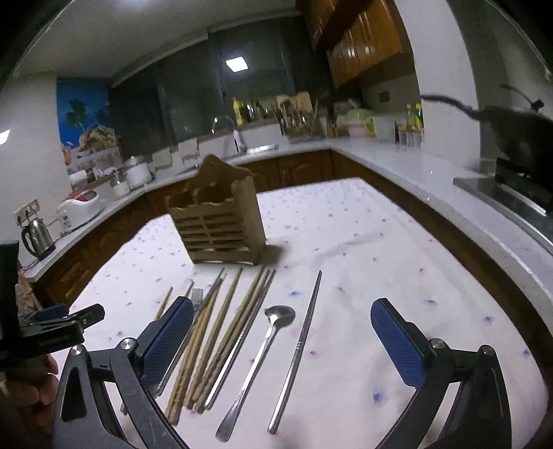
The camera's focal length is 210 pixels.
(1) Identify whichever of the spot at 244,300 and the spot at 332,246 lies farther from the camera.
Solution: The spot at 332,246
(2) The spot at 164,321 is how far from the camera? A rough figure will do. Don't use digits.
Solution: Eight centimetres
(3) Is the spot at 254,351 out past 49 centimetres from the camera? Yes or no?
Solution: No
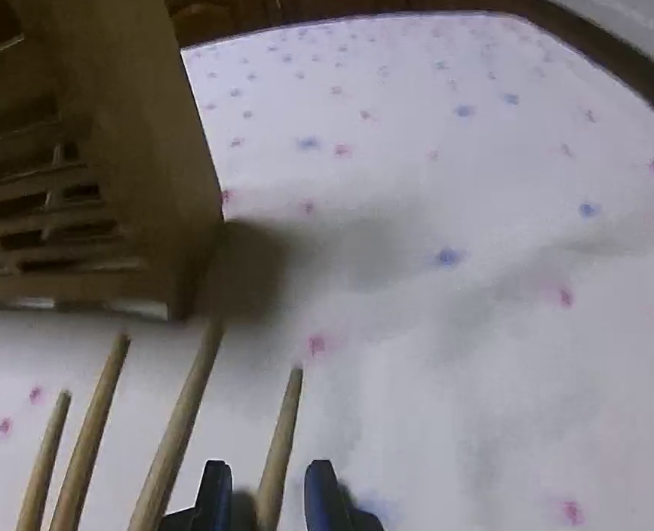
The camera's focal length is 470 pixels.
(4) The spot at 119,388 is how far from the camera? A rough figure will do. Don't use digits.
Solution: Fifteen centimetres
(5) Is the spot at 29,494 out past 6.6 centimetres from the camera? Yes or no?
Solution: Yes
